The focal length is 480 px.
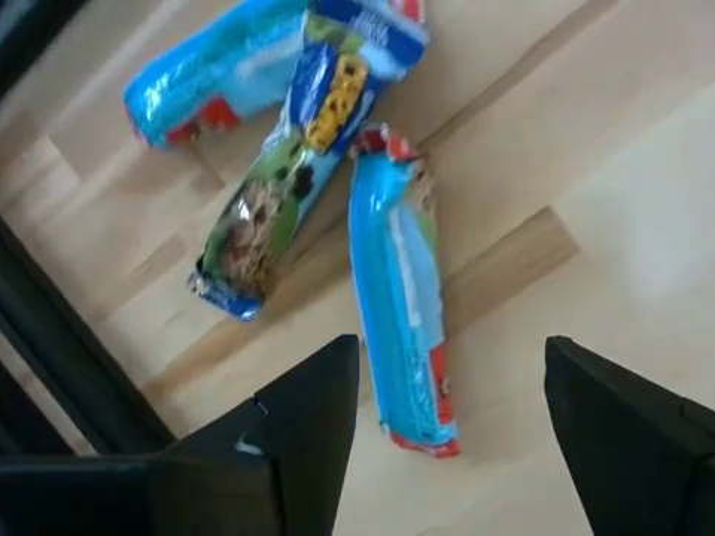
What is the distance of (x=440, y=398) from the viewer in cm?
17.8

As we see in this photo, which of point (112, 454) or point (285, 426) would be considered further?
point (112, 454)

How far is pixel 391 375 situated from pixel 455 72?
117 mm

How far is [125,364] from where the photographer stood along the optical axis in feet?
0.780

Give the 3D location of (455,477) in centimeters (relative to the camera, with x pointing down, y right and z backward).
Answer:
(9.1, 4.2, -20.4)

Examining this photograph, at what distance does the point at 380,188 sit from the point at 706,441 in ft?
0.417

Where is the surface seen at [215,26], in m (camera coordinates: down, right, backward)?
(-0.087, -0.051, -0.180)

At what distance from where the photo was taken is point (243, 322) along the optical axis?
21.8 cm

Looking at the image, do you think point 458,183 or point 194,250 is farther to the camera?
point 194,250

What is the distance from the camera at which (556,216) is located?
177 mm

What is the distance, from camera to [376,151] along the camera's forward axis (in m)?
0.169

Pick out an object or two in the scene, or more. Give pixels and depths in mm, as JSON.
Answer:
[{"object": "blue granola bar", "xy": [402, 291], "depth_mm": 172}]

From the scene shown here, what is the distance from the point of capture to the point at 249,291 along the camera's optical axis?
200 millimetres

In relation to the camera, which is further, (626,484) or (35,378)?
(35,378)

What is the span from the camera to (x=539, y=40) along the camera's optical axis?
0.170 metres

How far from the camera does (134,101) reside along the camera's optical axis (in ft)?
0.623

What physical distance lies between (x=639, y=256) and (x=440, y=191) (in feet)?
0.262

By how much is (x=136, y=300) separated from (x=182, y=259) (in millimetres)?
31
